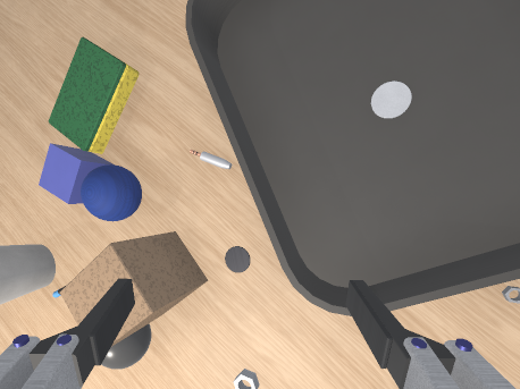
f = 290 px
the tray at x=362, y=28 height off gripper centerline, wrist view (centimetres)	14 up
left-right and up-down from the gripper's centerline to the plug (centimetres)	2 to the left; 5 up
the nut at x=244, y=388 approach depth from the fingertips (centimetres)	7
EE-frame delta to the nut at x=516, y=299 (centimetres)	18 to the right; 3 down; 4 forward
the ball at x=111, y=193 alignment move from the gripper axis (centimetres)	11 to the left; 2 up
the box at x=150, y=272 or the coin at x=391, y=100 closer to end-of-arm tool	box
up/down move to align with the nut at x=244, y=388 (tool frame) (centimetres)	15 down
remaining fingertip advance to the plug (centimetres)	14
